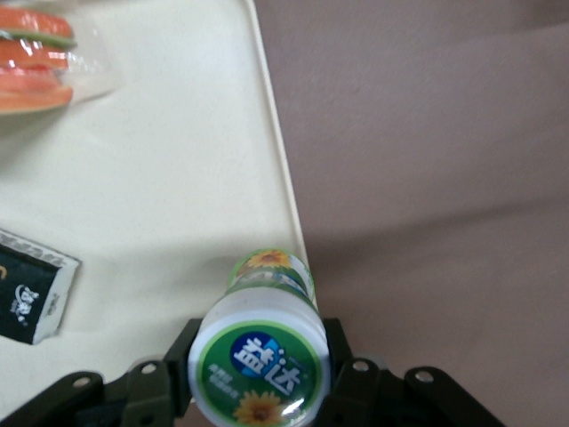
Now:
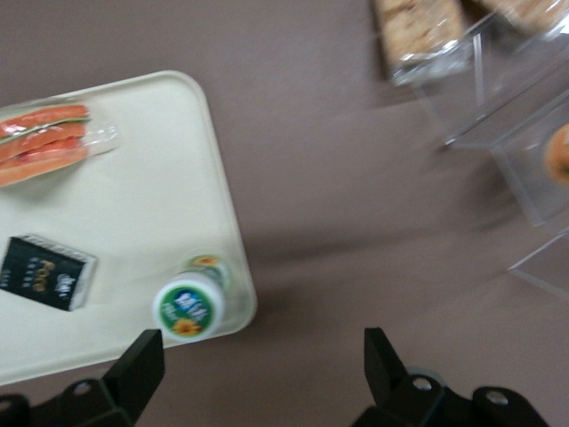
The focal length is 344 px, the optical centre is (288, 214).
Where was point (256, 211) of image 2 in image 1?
[327, 193]
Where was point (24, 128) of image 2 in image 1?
out of view
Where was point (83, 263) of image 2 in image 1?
[56, 269]
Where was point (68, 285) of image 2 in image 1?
[28, 303]
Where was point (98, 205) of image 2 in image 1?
[84, 178]
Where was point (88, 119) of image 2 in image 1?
[71, 41]
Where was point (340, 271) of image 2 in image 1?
[451, 291]
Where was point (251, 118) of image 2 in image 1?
[325, 47]
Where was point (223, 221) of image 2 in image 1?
[276, 207]
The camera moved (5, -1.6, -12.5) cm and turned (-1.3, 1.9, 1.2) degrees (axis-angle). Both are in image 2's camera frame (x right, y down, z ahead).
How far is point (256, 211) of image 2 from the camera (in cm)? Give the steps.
Match in image 1: (327, 193)
Lens distortion: small
Without the rotation = (327, 193) rotated by (1.3, -1.9, -1.2) degrees = (315, 185)
Shift in x = 315 - 256 = 59 px
Pixels from centre = 315 - 288 = 27 px
Depth = (focal length · move right - pixels from centre · move ahead) / shift = (344 · 5 - 27 · (-12.5)) / 59 = (1720 - (-337.5)) / 59 = 2057.5 / 59 = 34.9 cm
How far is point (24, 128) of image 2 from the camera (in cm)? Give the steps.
Match in image 1: out of view, so can't triangulate
Depth ≈ 28.0 cm
